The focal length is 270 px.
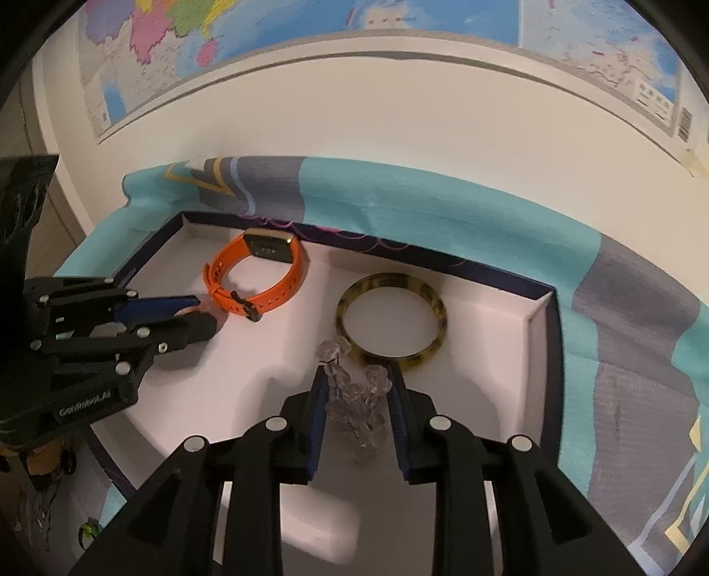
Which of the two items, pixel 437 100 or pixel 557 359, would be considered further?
pixel 437 100

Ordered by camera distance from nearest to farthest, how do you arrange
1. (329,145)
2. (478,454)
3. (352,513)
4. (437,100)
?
1. (478,454)
2. (352,513)
3. (437,100)
4. (329,145)

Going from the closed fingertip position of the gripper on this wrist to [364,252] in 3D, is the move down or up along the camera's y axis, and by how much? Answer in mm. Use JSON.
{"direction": "up", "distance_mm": 69}

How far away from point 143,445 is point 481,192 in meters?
0.28

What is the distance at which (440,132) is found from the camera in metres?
0.16

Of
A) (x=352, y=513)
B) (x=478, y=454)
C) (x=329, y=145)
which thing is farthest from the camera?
(x=329, y=145)

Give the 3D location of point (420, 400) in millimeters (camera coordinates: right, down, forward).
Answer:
(24, 35, 95)

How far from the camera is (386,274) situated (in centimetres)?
16.3

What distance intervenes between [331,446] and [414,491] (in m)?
0.04

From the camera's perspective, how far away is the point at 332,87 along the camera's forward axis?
0.529ft

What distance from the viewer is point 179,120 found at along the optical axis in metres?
0.23

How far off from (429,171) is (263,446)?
0.20 m

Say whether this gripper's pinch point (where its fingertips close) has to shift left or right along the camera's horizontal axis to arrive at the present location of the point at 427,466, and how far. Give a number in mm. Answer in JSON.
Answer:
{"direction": "right", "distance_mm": 19}

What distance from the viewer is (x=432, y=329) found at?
0.481 feet

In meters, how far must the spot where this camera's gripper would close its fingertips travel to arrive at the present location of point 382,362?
0.01

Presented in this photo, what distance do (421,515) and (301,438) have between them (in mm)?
70

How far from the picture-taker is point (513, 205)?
0.16 m

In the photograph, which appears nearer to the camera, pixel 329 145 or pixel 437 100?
pixel 437 100

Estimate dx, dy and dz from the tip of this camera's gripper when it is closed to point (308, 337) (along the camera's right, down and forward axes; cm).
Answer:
(-2.7, -1.9, 1.9)

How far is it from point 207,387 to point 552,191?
0.866 feet

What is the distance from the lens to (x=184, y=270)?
0.624 ft

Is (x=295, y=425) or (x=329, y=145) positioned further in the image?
(x=329, y=145)

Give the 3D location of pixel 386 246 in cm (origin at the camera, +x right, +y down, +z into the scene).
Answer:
(1.8, -3.5, 15.4)

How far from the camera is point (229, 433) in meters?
0.12

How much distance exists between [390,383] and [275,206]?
21.8 centimetres

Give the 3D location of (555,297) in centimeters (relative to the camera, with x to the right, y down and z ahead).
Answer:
(10.9, -0.5, 12.0)

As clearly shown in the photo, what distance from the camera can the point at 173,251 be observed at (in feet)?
0.67
